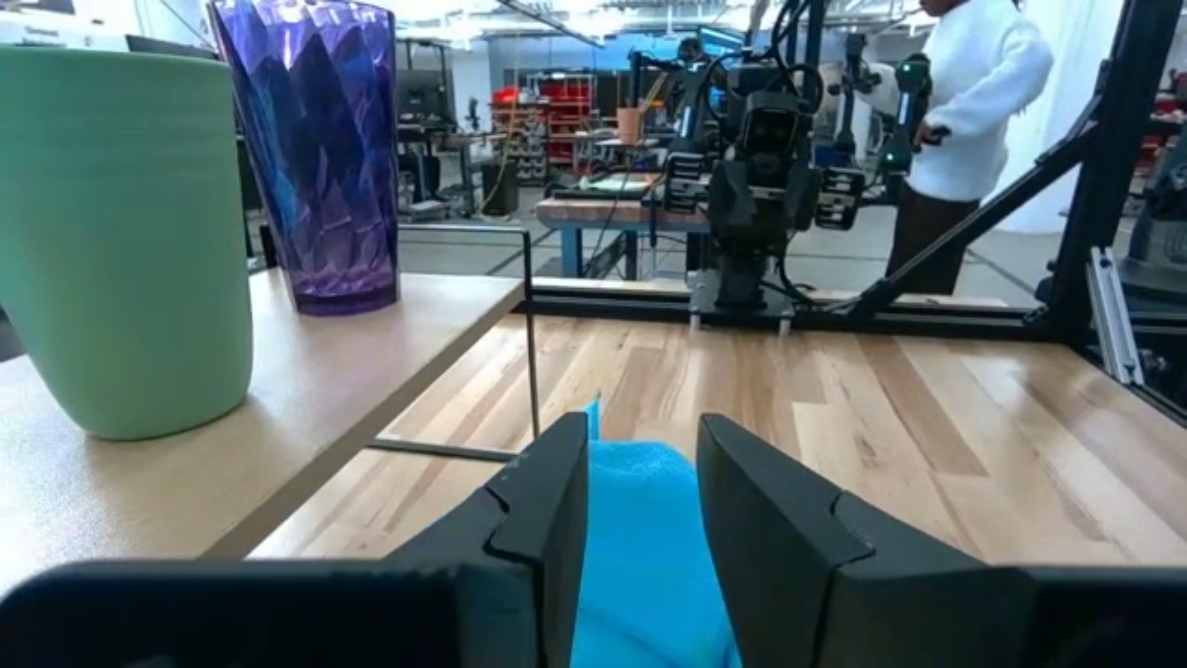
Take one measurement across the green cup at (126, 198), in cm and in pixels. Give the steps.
Actual size ≈ 12.3 cm
Endpoints: (126, 54), (126, 438)
Size in the image = 438 − 54 = 384 px
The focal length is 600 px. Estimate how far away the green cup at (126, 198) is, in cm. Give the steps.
Distance = focal length × actual size ÷ size in the image = 600 × 12.3 ÷ 384 = 19.2 cm
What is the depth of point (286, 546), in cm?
37.7
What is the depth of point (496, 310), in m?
0.362
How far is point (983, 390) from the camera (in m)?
0.571
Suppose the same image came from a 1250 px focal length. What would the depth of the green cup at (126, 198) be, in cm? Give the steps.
Distance = focal length × actual size ÷ size in the image = 1250 × 12.3 ÷ 384 = 40.0 cm
